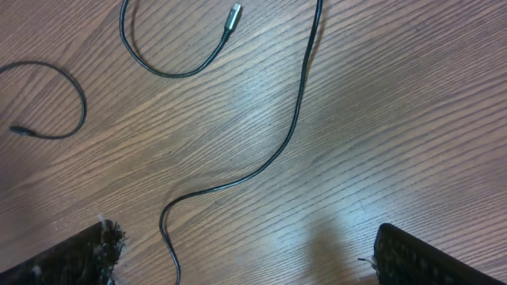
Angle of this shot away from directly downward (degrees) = 17 deg
